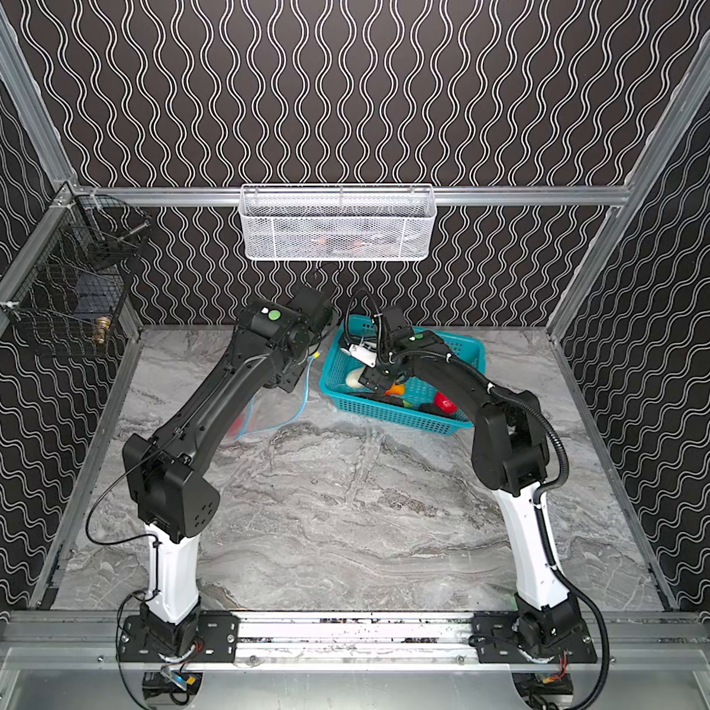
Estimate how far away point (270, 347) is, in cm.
54.7
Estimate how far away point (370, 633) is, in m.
0.77
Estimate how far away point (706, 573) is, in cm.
76.9
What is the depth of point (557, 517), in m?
0.90
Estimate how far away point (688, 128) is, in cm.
81.8
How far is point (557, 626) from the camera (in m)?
0.66
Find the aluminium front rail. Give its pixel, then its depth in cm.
(288, 660), 75.2 cm
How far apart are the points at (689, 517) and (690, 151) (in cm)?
67.1
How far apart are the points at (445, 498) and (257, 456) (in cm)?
41.4
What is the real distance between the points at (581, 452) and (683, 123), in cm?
67.0
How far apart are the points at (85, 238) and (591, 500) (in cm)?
121.7
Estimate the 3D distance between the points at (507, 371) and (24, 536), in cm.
113.0
